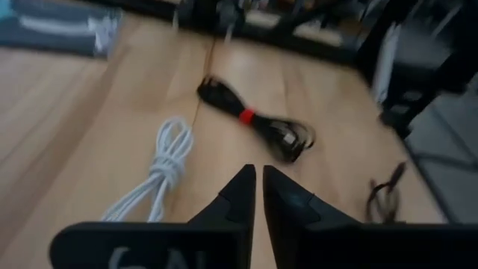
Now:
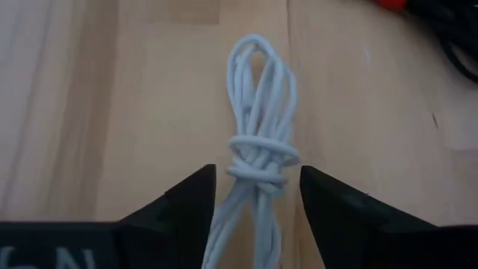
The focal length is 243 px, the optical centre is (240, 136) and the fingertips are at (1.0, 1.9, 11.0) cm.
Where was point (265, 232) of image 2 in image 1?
[160, 204]
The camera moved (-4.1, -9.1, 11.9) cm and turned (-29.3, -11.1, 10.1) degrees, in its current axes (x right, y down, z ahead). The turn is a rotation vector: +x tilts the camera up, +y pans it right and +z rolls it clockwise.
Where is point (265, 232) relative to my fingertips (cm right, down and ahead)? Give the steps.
Match in image 1: (160, 204)
Lens distortion: small
With the camera's turn undone = (160, 204) rotated by (29.3, 11.1, -10.1) degrees = (213, 85)
Parallax in y = 85 - 232 = -147 px
Pixels from centre = 85 - 136 = -51 px
Depth = (focal length * move down - pixels from centre * move ahead) / parallax = (243 * (-9.1) - (-51) * 11.9) / (-147) = (-2211.3 - (-606.9)) / (-147) = -1604.4 / (-147) = 10.9 cm
Right of the camera = (x - centre x) * depth / focal length = (265 - 240) * 10.9 / 243 = 1.1 cm
Down from the camera = (y - centre y) * depth / focal length = (232 - 136) * 10.9 / 243 = 4.3 cm
From the fingertips = (right, down, depth) - fingertips = (1.1, 4.3, 10.9) - (1.0, 1.9, 11.0) = (0.1, 2.4, -0.1) cm
Is that point where the fingertips would close? no
